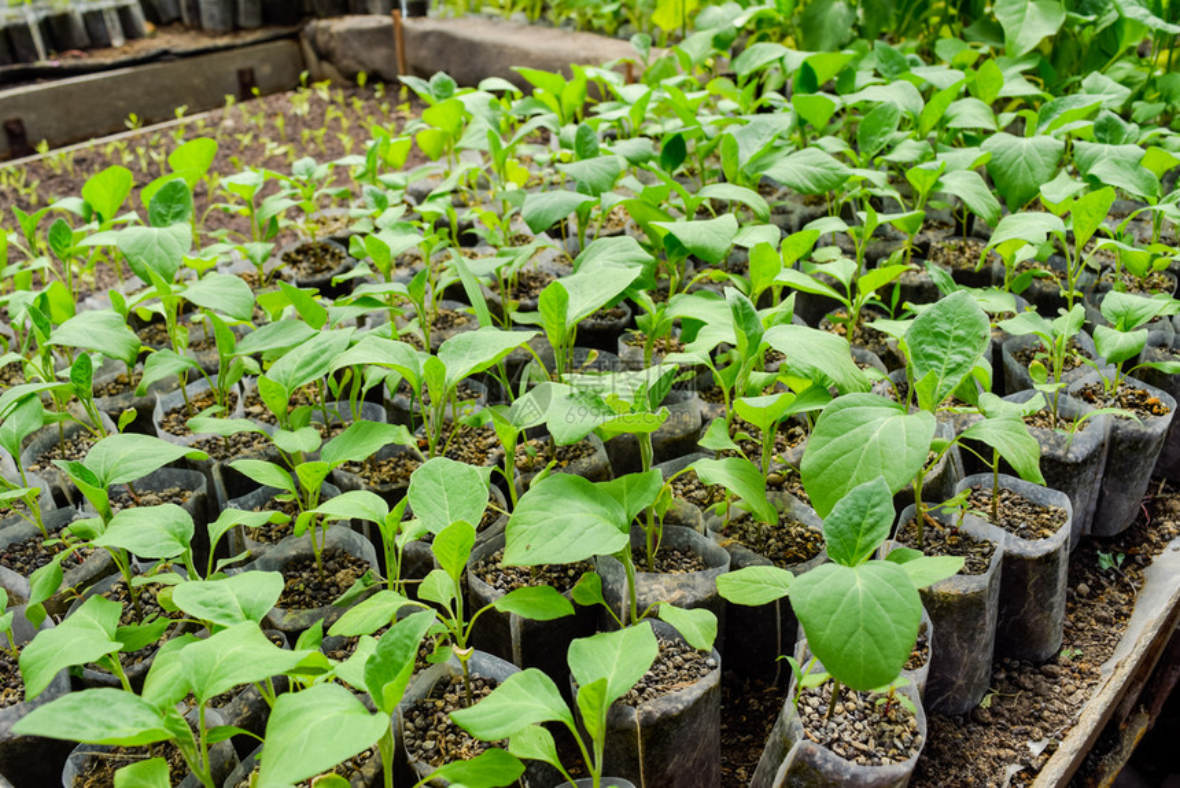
How long is the black plastic pot at [962, 626] physically?
It's 11.0 cm long.
need width of the green leaf at [98, 720]
Somewhere near 5.3 cm.
Seen from the camera, which is farther off, the green leaf at [98, 720] or the black plastic pot at [962, 626]?
It would be the black plastic pot.
What's the distance to the young plant at [852, 593] from the camera position?
64.6 cm from the camera.
Would a 7.5 cm slot accommodate the young plant at [852, 593] widthwise? Reply YES or NO.
NO
